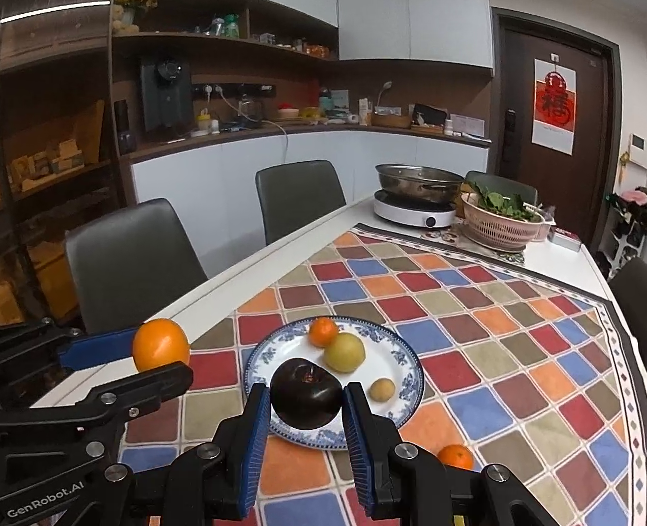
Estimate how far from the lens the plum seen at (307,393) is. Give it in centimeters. That's 10.5cm.
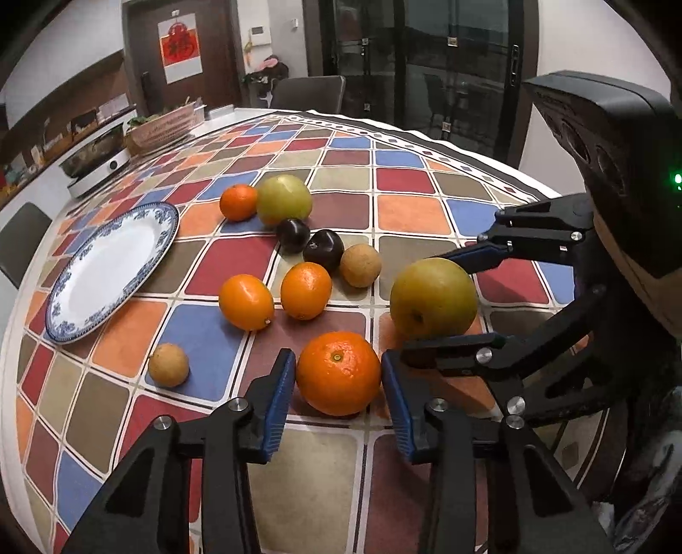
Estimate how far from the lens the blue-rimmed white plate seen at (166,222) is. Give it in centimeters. That's 23.8cm.
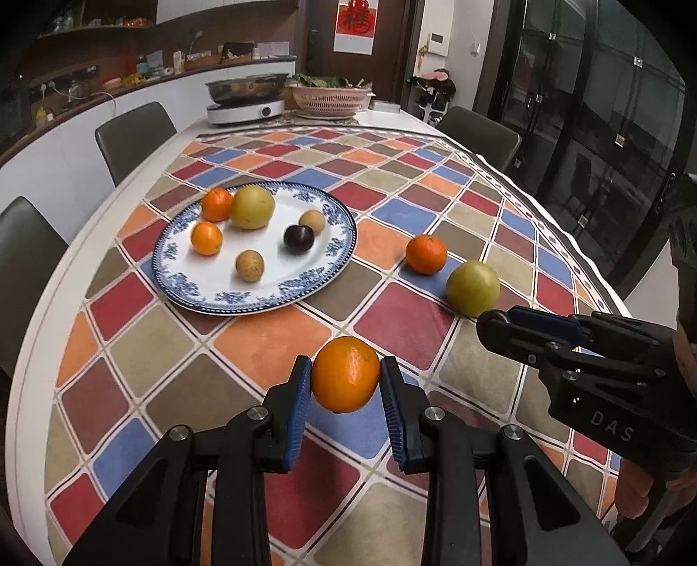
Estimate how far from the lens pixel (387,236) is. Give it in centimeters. That's 28.8cm.
